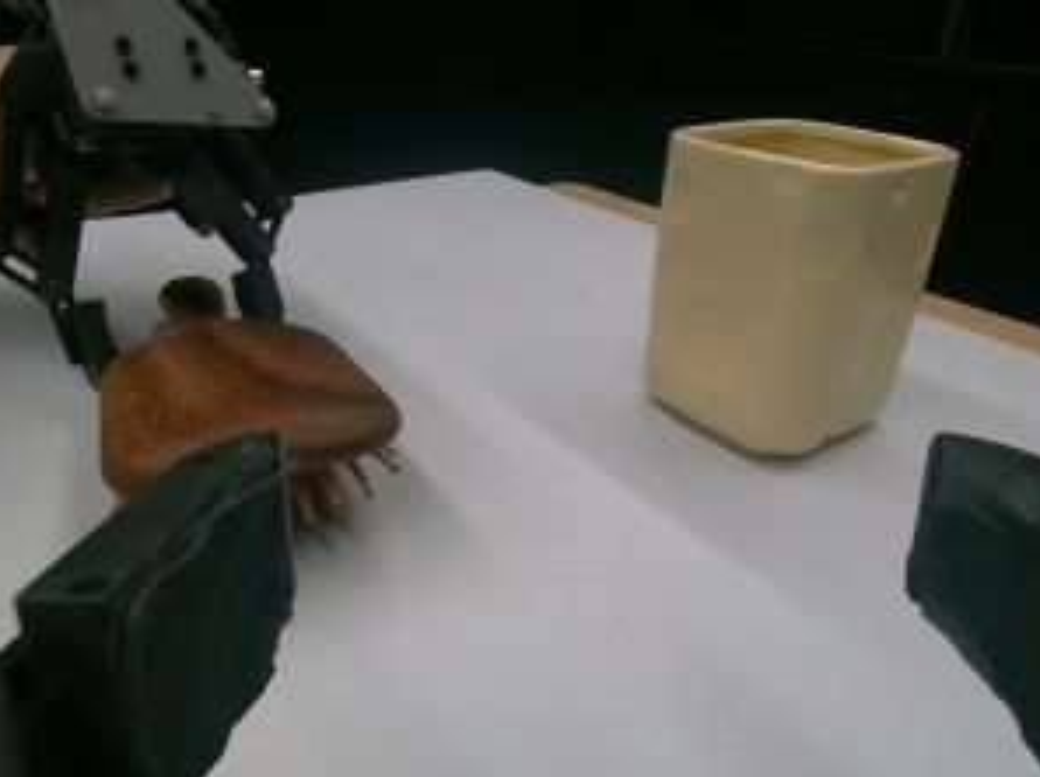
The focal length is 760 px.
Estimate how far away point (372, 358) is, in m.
0.357
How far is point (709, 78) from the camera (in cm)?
141.9
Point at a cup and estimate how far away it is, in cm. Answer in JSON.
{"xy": [800, 201], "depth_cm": 23.7}
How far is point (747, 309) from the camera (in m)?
0.265
